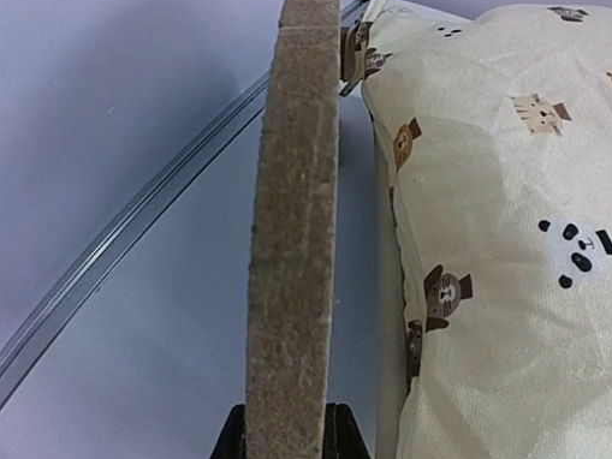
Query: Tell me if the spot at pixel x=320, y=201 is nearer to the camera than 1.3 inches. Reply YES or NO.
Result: NO
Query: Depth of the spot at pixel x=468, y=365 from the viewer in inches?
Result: The depth is 5.2 inches.
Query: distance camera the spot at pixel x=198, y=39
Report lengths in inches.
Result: It's about 15.3 inches away.
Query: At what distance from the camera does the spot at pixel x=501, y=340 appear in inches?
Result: It's about 5.1 inches away.
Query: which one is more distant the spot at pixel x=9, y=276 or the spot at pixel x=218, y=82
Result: The spot at pixel x=218, y=82 lies farther out.
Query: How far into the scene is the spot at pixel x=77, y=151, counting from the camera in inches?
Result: Somewhere near 12.5 inches.
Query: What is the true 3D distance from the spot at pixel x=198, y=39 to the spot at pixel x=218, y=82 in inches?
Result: They're about 2.5 inches apart.
